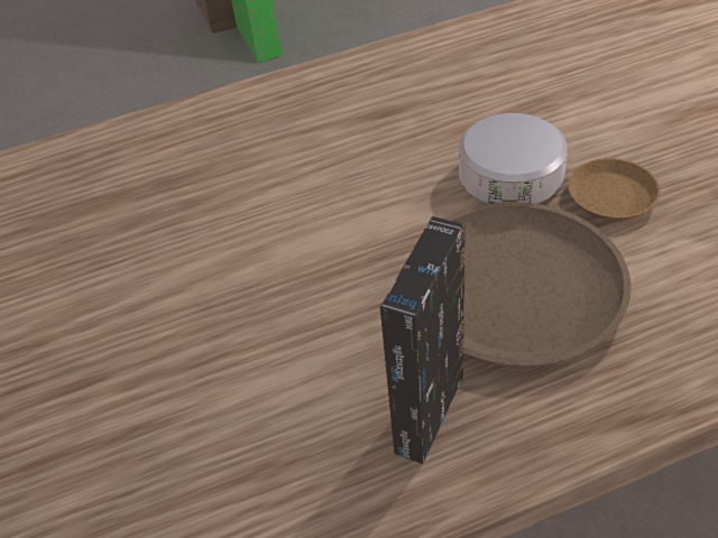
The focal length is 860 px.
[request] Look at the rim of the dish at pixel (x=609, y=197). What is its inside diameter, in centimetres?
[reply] 7
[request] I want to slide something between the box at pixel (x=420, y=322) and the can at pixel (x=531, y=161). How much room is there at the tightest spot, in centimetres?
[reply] 16
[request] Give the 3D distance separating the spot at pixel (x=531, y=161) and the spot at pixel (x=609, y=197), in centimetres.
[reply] 7
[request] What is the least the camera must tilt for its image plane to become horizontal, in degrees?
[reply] 43
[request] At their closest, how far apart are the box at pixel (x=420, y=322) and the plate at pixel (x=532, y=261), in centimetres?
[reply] 1
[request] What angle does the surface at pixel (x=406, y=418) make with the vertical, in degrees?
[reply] 0
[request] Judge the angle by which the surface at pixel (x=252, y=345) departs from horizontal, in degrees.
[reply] 0
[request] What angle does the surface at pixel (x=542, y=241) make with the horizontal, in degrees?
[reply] 0
